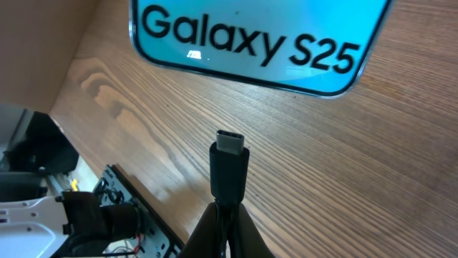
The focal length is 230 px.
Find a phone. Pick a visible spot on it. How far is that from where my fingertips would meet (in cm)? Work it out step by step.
Where the fingertips would meet: at (226, 213), depth: about 9.5 cm
Phone: at (290, 45), depth: about 6.5 cm
Ahead = object depth - fingertip depth = 6.5 - 9.5 = -3.0 cm
Right of the fingertips: about 1.8 cm
Down from the fingertips: about -5.8 cm
Straight-line distance = sqrt(ahead^2 + right^2 + down^2) = sqrt((-3.0)^2 + 1.8^2 + (-5.8)^2) = 6.8 cm
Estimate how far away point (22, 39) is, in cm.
61.5
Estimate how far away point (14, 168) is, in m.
1.80
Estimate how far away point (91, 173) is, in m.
1.88
